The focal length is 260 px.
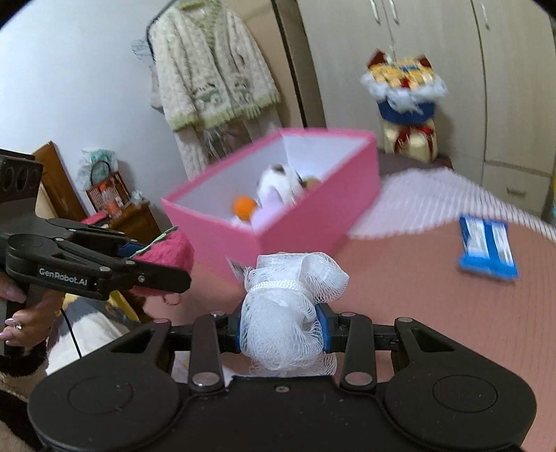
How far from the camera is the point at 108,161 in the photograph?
1.162 meters

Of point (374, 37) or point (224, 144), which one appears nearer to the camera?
point (374, 37)

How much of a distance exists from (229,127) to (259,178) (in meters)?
1.170

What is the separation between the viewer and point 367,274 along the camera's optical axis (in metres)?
0.305

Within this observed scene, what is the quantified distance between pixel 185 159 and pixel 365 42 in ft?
3.059

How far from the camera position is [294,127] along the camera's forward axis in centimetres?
131.1

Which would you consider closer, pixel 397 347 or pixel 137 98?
pixel 397 347

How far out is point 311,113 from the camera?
1238 mm

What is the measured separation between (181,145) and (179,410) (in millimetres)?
1189

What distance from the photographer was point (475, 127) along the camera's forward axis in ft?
2.324

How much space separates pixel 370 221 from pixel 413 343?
1.100 ft

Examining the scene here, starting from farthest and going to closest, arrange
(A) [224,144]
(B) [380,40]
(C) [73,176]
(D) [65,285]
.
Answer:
(A) [224,144] → (C) [73,176] → (B) [380,40] → (D) [65,285]

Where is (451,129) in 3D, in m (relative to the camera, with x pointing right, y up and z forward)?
(0.667, 0.455, 0.780)

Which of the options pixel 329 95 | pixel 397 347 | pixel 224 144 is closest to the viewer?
pixel 397 347

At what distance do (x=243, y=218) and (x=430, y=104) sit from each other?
2.217ft

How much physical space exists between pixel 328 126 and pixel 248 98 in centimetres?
40.6

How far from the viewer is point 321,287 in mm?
123

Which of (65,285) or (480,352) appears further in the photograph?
(480,352)

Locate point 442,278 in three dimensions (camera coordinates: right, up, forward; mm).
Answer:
(194, -39, 267)

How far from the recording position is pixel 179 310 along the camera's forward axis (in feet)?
1.075

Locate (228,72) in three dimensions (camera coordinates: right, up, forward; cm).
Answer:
(-24.4, 79.4, 97.6)

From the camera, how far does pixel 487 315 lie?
210 millimetres

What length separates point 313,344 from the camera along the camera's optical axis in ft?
0.339
